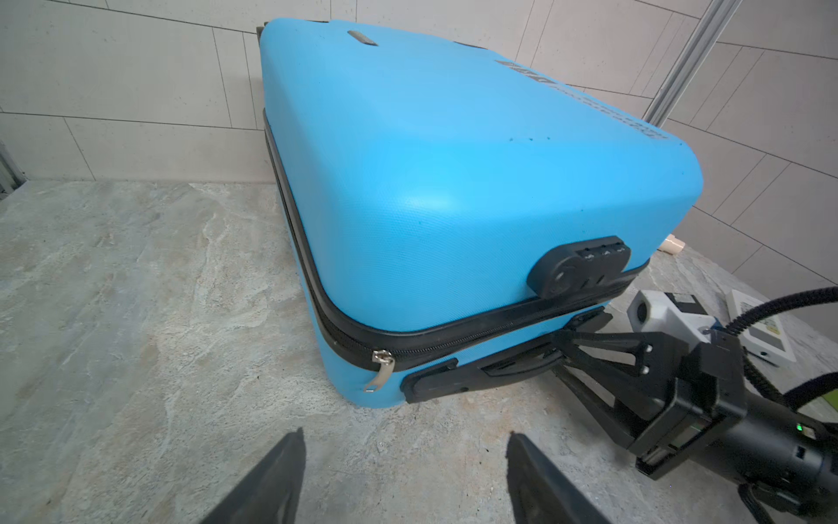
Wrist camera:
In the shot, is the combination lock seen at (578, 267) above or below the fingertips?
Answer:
The combination lock seen at (578, 267) appears above the fingertips in the shot.
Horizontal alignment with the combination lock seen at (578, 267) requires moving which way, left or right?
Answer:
To grasp the combination lock seen at (578, 267), the jaws have to slide right.
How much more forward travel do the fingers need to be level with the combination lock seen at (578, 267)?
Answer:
The remaining forward travel before the fingers are even with the combination lock seen at (578, 267) is 8.6 cm.
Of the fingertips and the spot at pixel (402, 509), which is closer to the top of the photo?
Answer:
The fingertips are closer to the top edge than the spot at pixel (402, 509).
